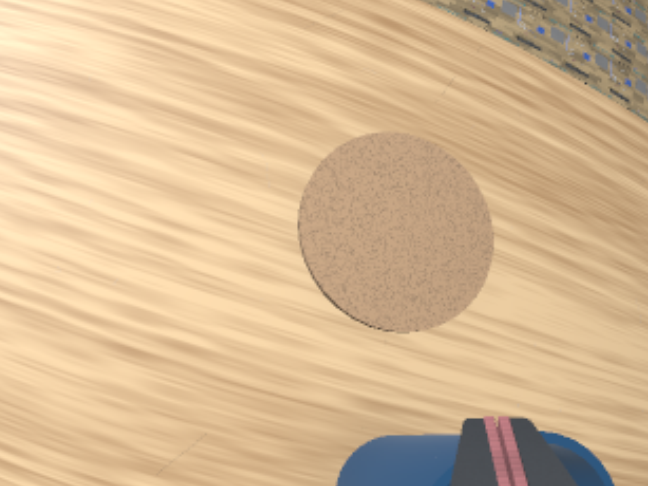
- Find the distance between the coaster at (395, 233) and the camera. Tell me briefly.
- About 23.7 centimetres.
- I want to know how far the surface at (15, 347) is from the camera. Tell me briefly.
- Approximately 19.5 centimetres.
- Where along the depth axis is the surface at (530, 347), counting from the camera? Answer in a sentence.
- It's 24.4 centimetres away.
